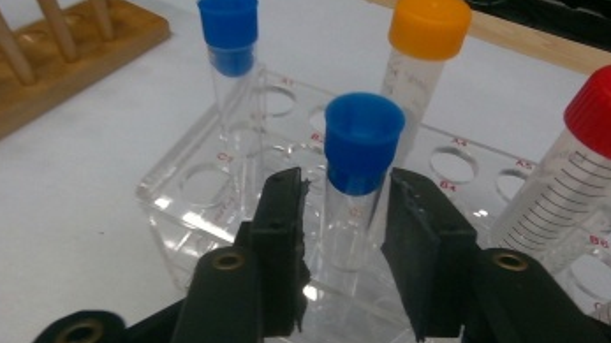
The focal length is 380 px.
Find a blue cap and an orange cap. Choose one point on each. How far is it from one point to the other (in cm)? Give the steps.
Blue cap: pixel (363, 115), depth ≈ 6.8 cm
Orange cap: pixel (430, 20), depth ≈ 10.0 cm
Offset across the image ≈ 3.8 cm
Depth offset = 10.0 − 6.8 = 3.2 cm
Distance = √(offset across the image² + depth offset²) = √(3.8² + 3.2²) = 5.0 cm
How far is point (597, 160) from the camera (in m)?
0.081
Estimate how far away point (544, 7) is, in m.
1.751
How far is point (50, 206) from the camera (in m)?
0.192
